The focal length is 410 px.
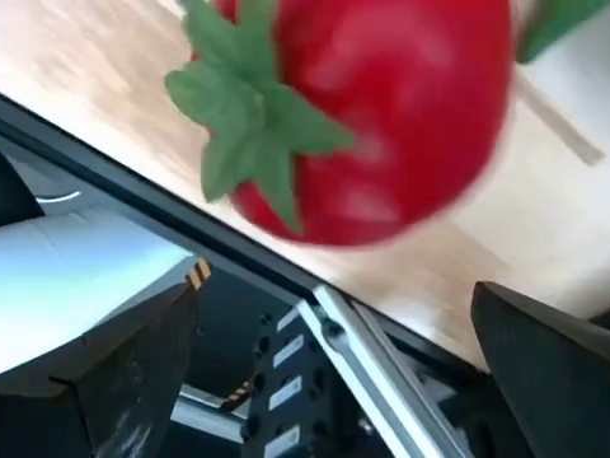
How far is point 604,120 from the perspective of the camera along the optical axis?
12.9cm

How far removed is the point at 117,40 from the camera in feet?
0.383

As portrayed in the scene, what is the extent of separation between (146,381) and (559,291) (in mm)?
171

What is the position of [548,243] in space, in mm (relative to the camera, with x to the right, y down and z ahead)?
(94, 6, 160)

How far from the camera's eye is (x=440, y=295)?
0.180 metres

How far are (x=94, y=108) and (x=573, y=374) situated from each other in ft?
0.469

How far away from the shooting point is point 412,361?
0.212 m

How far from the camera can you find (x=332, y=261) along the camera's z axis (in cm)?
16.9

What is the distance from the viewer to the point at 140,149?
139 millimetres

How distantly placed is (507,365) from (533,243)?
0.084 metres

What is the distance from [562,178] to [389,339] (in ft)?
0.338

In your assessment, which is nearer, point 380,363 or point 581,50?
point 581,50

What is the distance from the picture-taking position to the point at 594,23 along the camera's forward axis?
111mm

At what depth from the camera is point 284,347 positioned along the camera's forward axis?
379 mm

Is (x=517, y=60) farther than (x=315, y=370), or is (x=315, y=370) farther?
(x=315, y=370)

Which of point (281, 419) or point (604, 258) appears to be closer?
point (604, 258)

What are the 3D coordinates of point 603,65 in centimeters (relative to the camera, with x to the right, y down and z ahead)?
(8.5, -4.6, 11.8)
